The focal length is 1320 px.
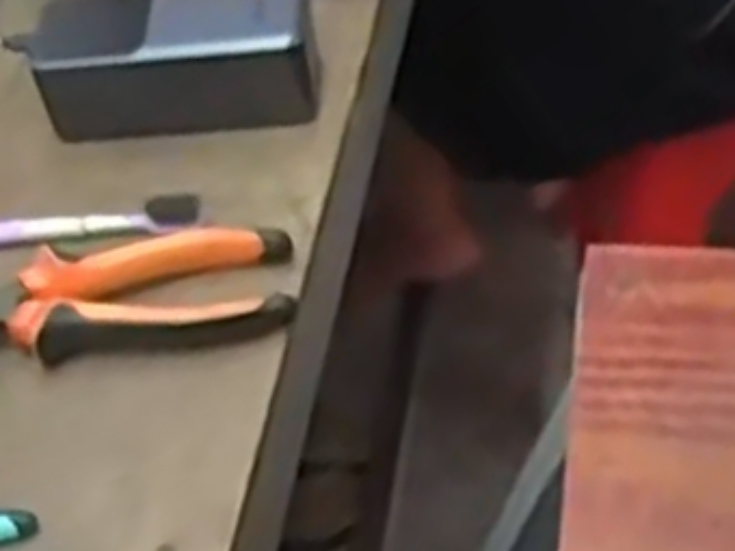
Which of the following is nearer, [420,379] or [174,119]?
[174,119]

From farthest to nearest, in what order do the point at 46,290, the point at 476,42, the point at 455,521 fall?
the point at 455,521 → the point at 476,42 → the point at 46,290

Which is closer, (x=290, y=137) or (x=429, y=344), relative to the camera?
(x=290, y=137)

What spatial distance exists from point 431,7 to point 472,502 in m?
0.481

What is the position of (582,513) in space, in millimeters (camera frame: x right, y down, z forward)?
(86, 95, 528)

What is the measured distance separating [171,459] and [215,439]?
0.018 meters

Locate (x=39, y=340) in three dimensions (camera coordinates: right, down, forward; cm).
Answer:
(-13.4, 2.7, 54.3)

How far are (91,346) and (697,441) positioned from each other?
0.252 meters

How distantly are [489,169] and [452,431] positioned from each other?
0.272 metres

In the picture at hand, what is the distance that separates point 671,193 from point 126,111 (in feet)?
2.022

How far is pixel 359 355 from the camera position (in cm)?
125.0

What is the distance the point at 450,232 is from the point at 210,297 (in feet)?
2.467

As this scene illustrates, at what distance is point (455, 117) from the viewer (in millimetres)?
1119

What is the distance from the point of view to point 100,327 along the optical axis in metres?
0.547

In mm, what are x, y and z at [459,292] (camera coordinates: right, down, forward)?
(89, 17, 1290)

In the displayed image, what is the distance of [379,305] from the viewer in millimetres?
1265

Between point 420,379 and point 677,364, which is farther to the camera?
point 420,379

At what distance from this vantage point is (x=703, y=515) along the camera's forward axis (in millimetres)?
517

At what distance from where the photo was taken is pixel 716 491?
20.54 inches

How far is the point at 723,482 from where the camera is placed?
1.717 feet

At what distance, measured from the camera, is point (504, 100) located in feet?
3.593

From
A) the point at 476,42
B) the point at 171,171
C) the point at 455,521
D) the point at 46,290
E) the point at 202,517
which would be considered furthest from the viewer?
the point at 455,521

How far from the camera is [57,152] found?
0.641 m
